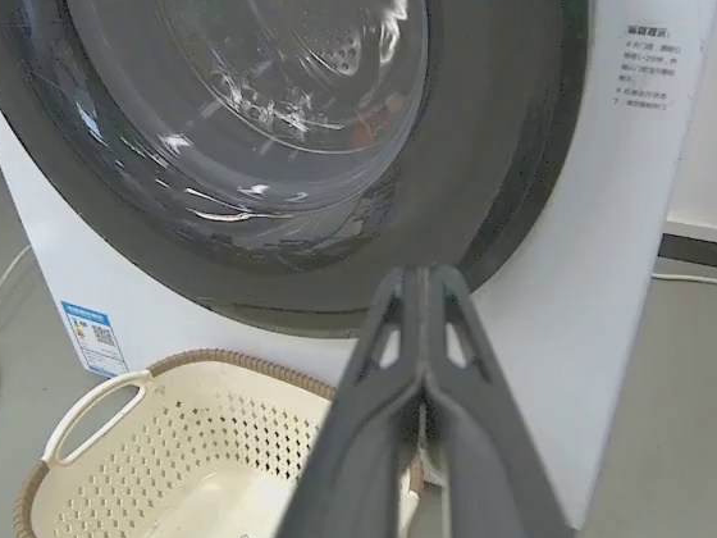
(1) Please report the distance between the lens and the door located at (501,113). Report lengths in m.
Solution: 0.346 m, roughly.
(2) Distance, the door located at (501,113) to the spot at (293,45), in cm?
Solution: About 18.8 cm, straight-line.
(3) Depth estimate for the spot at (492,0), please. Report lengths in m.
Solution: Approximately 0.320 m.
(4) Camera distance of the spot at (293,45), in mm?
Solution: 460 mm, roughly.
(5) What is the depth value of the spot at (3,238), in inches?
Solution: Its depth is about 45.0 in.
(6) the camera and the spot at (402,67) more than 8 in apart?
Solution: yes
